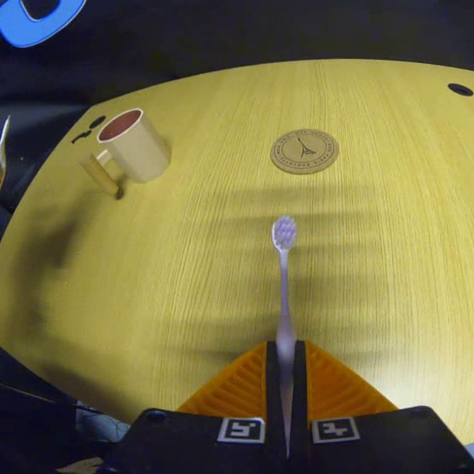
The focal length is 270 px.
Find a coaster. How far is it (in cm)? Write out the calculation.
Pixel: (305, 149)
Opposite edges: (271, 152), (338, 152)
Span in pixels = 338 - 271 = 67 px
Physical span ~ 8.6 cm
Distance from the camera = focal length * physical span / span in pixels = 270 * 8.6 / 67 = 34.7 cm
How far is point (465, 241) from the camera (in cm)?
23.9
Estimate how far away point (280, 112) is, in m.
0.402
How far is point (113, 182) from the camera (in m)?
0.321
